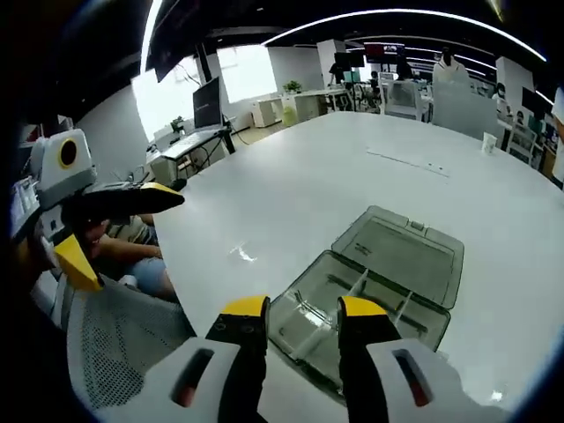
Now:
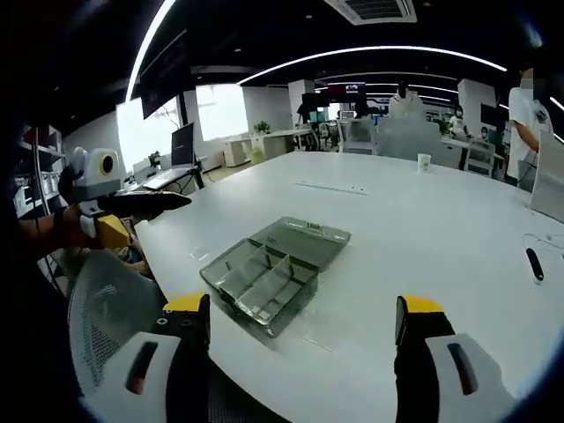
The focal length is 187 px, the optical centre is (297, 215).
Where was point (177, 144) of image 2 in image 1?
[200, 103]
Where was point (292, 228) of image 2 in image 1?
[383, 224]
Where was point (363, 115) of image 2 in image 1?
[405, 78]
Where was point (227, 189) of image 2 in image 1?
[265, 154]
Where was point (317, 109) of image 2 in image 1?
[351, 69]
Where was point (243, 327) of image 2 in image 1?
[330, 395]
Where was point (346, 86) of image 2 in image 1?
[384, 47]
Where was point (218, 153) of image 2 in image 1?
[246, 114]
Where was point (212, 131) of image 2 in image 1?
[238, 93]
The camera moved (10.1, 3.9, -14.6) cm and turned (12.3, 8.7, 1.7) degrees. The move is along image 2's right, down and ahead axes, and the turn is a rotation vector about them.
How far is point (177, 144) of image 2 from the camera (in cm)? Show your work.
Match in image 1: (200, 103)
Lens distortion: too large to triangulate
Estimated depth ≈ 88.9 cm
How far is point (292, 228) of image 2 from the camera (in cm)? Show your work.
Match in image 1: (383, 224)
Lens distortion: too large to triangulate
Estimated depth ≈ 40.8 cm
